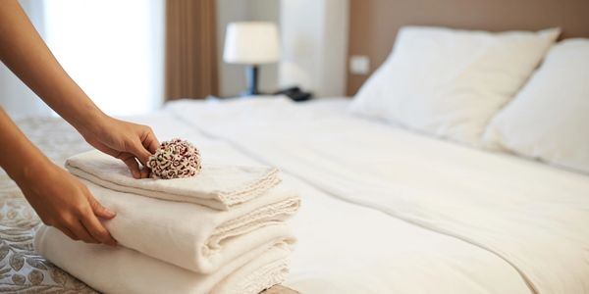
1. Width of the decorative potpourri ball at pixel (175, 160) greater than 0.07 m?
Yes
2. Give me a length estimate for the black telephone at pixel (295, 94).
Around 0.18 m
